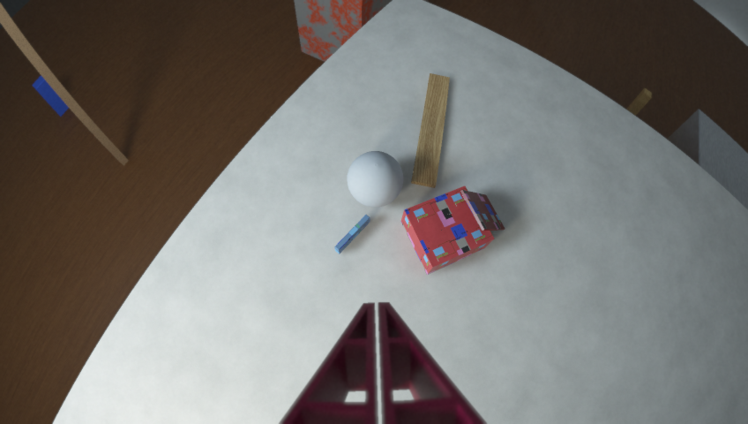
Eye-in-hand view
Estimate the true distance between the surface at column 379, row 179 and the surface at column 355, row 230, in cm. 7.5
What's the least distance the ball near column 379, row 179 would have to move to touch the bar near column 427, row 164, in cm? 2.5
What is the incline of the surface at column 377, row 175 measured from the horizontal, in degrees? 20
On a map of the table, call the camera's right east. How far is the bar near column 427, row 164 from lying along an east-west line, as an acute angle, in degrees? 79
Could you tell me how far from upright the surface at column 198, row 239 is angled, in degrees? 90
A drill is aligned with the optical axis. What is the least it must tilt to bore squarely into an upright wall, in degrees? 67
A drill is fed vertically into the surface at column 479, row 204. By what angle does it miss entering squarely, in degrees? 46
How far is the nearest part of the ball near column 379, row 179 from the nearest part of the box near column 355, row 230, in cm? 1.0
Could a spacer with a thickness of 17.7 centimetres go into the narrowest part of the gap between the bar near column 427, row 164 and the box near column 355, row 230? no
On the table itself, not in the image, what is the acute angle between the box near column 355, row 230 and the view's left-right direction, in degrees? 49
